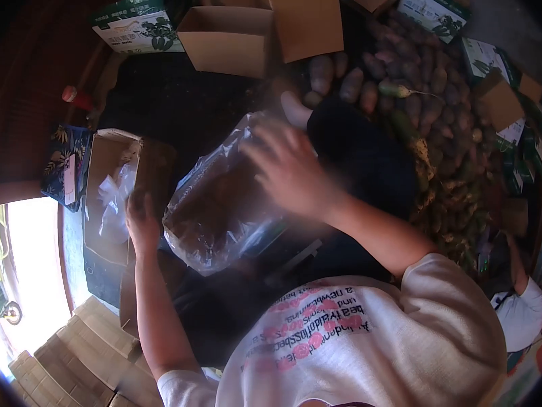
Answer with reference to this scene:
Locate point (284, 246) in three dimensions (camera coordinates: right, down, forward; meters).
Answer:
(0.048, 0.153, 0.731)

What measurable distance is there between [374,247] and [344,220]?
7.4 centimetres

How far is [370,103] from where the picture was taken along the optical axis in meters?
0.612

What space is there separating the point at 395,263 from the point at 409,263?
0.023 meters

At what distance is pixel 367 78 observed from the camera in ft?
2.121

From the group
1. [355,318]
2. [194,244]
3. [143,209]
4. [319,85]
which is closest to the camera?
[355,318]

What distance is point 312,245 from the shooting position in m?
0.733

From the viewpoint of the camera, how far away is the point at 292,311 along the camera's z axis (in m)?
0.298

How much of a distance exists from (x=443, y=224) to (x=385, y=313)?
0.870 m

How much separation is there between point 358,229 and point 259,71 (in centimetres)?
59.4

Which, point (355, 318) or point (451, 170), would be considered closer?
point (355, 318)

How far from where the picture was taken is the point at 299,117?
544 mm

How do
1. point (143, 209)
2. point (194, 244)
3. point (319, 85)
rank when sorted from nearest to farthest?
point (143, 209)
point (194, 244)
point (319, 85)

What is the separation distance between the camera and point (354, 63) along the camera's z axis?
641 millimetres

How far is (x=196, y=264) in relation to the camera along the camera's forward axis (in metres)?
0.362

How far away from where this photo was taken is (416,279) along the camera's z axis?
8.32 inches

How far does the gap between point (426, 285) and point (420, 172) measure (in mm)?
617

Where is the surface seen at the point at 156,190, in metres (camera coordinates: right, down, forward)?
(-0.302, -0.034, 0.493)

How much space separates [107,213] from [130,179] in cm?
11.6

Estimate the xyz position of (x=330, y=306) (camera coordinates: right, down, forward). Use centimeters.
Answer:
(7.9, 13.8, 24.6)

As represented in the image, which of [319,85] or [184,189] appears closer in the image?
[184,189]

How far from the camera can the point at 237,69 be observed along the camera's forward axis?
601 mm
